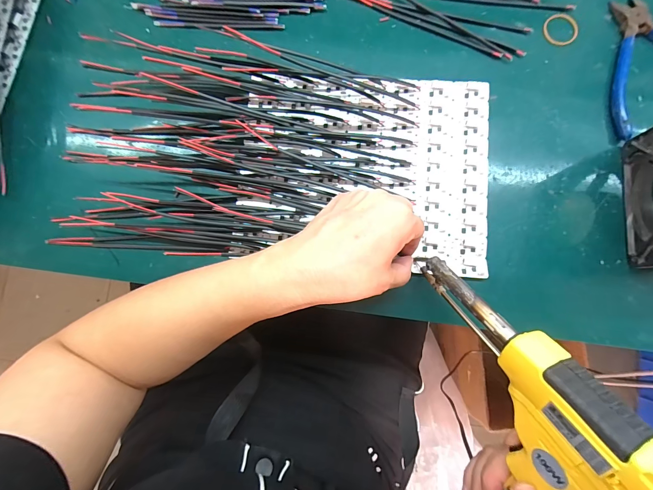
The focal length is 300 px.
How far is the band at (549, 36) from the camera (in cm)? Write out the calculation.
Edge pixels: (542, 29), (578, 29)
Real size: about 3.6 cm
Apparent size = 578 - 542 = 36 px
Distance = focal length * real size / apparent size = 300 * 3.6 / 36 = 30.0 cm
